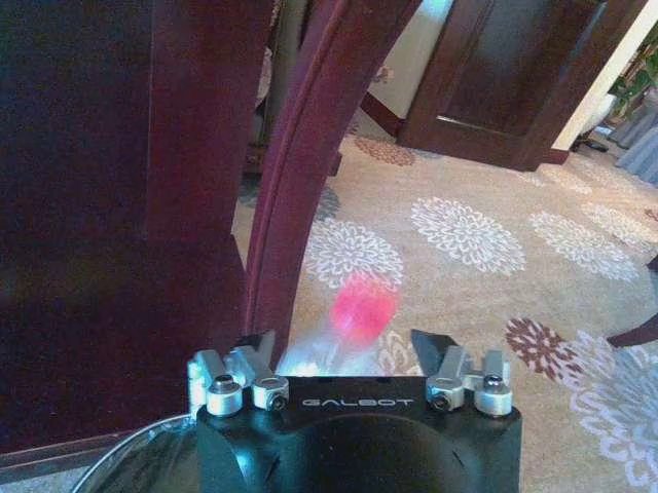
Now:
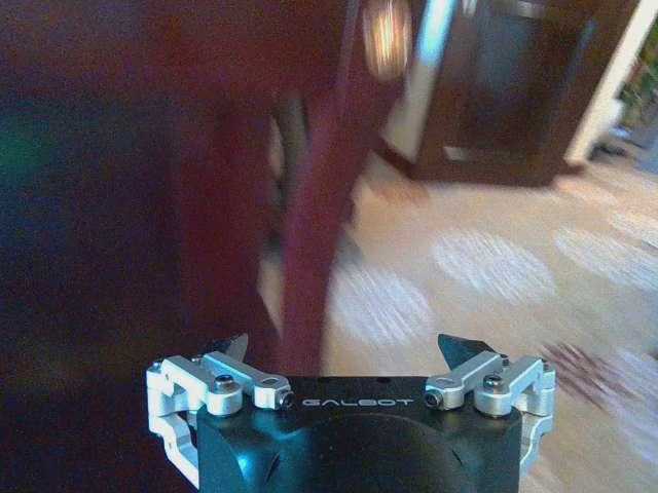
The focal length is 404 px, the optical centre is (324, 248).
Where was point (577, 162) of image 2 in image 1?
[561, 151]
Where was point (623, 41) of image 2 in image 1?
[629, 29]
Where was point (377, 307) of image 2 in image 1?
[351, 261]
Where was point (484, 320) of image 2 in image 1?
[455, 287]
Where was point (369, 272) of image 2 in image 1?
[345, 224]
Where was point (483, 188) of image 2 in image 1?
[468, 161]
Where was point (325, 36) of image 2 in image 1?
out of view
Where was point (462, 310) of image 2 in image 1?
[434, 275]
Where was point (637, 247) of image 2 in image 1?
[606, 238]
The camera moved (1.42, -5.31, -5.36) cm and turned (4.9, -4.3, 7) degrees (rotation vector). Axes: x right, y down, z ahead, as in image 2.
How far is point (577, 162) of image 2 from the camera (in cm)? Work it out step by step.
Same point in image 1: (561, 151)
Lens distortion: small
With the camera's turn undone = (561, 151) rotated by (-4.9, 4.3, -7) degrees = (586, 153)
Parallax in x = 586 - 577 = 9 px, too small to triangulate
Estimated depth ~ 245.1 cm
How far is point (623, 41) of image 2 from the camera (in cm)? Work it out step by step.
Same point in image 1: (629, 29)
Lens distortion: small
With the camera's turn undone = (629, 29) rotated by (-4.9, 4.3, -7) degrees = (635, 24)
Parallax in y = 24 - 41 = -17 px
Pixels from centre = 24 - 248 = -224 px
Depth = (focal length * move down - pixels from centre * move ahead) / parallax = (404 * (-5.31) - (-224) * (-5.36)) / (-17) = (-2145.24 - 1200.64) / (-17) = -3345.88 / (-17) = 196.8 cm
